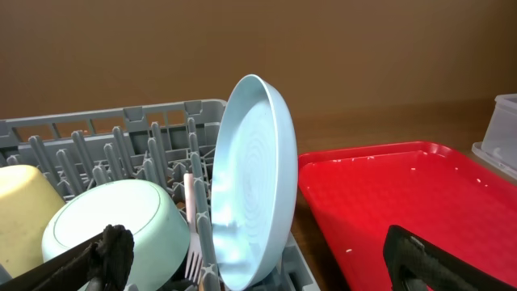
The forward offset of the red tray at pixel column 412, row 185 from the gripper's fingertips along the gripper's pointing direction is 26cm.
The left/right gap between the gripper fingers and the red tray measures 23cm right.
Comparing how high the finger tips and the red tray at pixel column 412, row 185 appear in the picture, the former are lower.
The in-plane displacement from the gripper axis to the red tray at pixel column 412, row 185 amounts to 23cm right and 16cm down.
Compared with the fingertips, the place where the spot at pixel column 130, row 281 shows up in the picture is lower.
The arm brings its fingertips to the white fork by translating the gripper 6cm left, 12cm down and 10cm forward.
